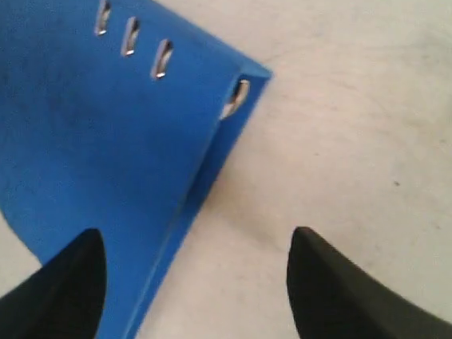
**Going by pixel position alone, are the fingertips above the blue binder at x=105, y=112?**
no

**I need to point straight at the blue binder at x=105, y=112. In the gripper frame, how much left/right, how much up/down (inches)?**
left: 1.4 inches; up: 1.2 inches

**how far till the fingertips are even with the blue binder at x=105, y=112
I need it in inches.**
2.2 inches

